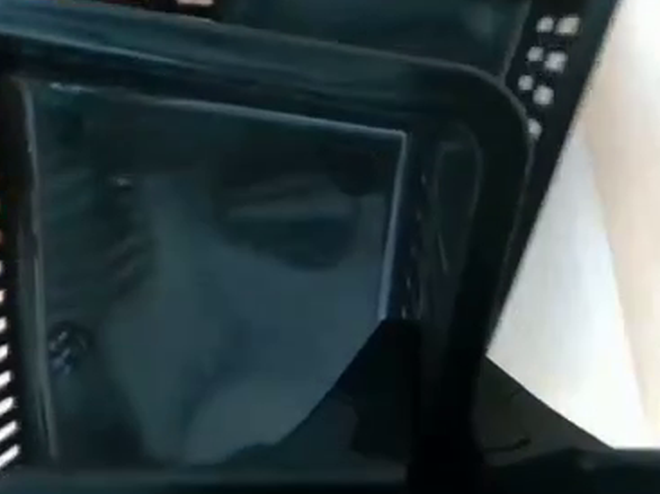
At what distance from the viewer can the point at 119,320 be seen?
0.181 meters

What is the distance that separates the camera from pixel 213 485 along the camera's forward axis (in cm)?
3.5

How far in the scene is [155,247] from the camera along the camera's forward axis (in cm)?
17.3

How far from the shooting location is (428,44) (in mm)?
153

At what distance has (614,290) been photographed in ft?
0.551

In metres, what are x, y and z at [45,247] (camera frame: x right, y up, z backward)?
(-0.084, 0.000, -0.174)

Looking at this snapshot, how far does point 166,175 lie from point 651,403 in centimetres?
15.9

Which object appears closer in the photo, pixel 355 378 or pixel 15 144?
pixel 355 378

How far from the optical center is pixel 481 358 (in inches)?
3.03

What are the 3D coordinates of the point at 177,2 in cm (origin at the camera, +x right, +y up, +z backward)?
(-4.1, 6.5, -15.6)

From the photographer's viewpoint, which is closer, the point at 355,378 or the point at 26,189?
the point at 355,378

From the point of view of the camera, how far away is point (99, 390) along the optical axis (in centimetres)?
18.7

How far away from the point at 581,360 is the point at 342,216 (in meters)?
0.087

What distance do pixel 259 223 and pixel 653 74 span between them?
11.2 centimetres

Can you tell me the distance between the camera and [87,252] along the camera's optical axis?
0.572 feet

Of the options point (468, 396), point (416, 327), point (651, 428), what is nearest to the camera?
point (468, 396)

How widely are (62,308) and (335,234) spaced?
0.088m
